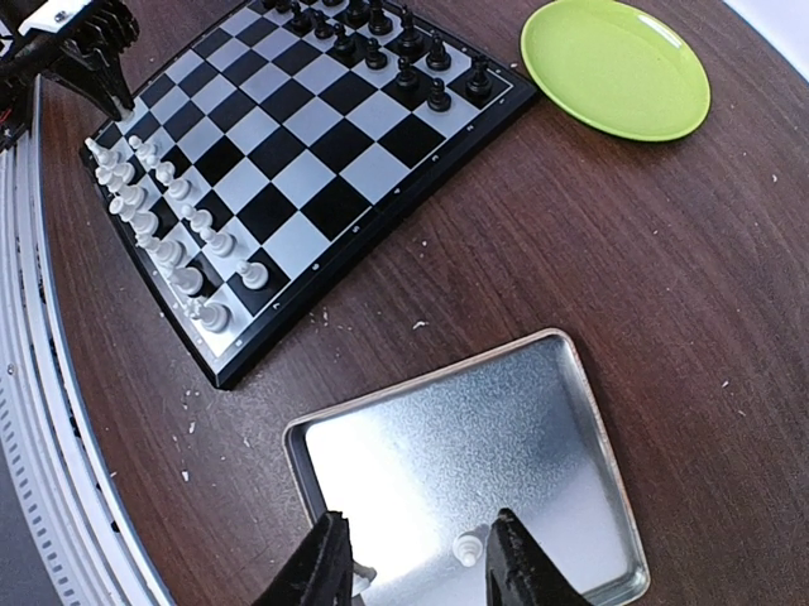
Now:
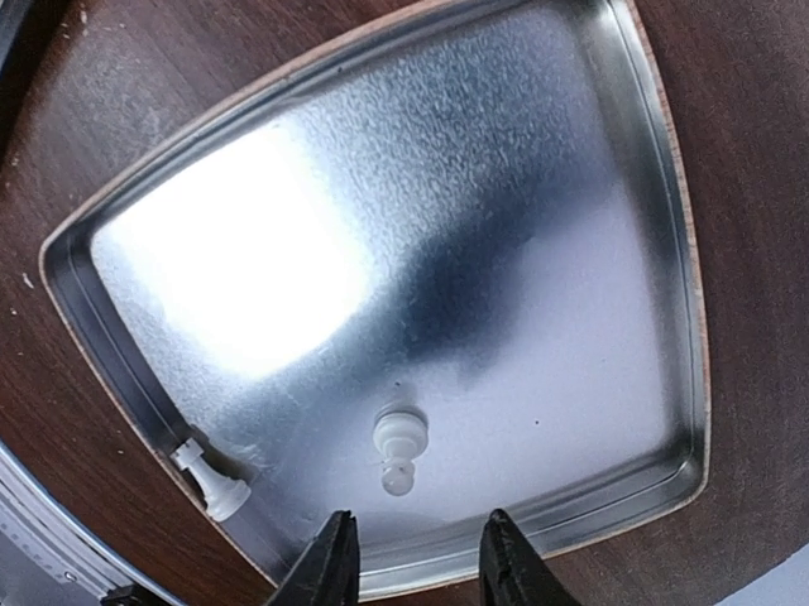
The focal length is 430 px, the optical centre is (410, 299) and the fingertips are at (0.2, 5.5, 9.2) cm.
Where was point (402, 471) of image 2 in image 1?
[470, 553]
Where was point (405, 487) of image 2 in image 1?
[472, 564]
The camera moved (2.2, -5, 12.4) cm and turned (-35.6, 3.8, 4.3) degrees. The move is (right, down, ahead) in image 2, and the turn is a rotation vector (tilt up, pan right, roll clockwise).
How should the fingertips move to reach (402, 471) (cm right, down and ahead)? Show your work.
Match in image 1: (470, 553)
Lens distortion: too large to triangulate
Estimated depth ≈ 10.6 cm
Right of the camera ≈ -0.2 cm
Down from the camera ≈ 4.5 cm
Offset = (right, down, depth) - fingertips = (-0.2, 4.5, 10.6) - (0.2, 5.5, 9.2) = (-0.4, -1.0, 1.4) cm
Between the fingers? no
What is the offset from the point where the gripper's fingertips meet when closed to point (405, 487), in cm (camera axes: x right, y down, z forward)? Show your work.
Match in image 1: (472, 564)
Lens distortion: too large to triangulate
Estimated depth ≈ 10.4 cm
Right of the camera ≈ -0.1 cm
Down from the camera ≈ 4.9 cm
Offset = (right, down, depth) - fingertips = (-0.1, 4.9, 10.4) - (0.2, 5.5, 9.2) = (-0.3, -0.6, 1.2) cm
Between the fingers? maybe
